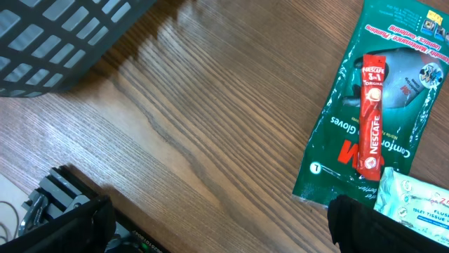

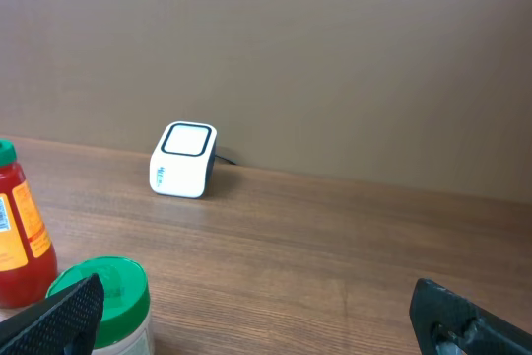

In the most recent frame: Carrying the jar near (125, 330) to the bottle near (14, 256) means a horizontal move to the left in the frame.
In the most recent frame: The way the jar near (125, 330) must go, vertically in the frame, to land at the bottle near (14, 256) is up.
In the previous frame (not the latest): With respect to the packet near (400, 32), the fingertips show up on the left side of the frame.
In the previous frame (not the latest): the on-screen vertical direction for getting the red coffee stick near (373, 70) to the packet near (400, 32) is up
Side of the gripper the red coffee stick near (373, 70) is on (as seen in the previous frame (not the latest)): right
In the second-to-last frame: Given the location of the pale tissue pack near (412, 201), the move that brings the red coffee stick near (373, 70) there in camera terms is 35mm right, 158mm down and 16mm back.
